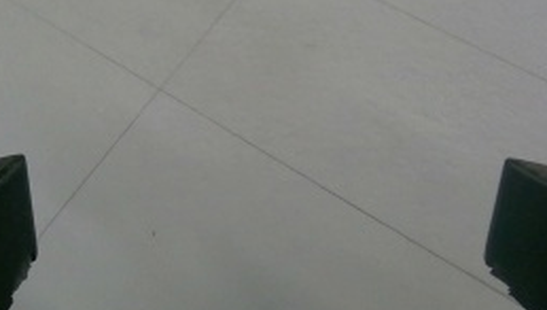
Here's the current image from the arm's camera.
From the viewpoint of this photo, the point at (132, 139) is 18.0 centimeters away.
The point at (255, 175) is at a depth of 18.0 centimeters.
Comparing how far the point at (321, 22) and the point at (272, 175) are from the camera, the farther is the point at (321, 22).
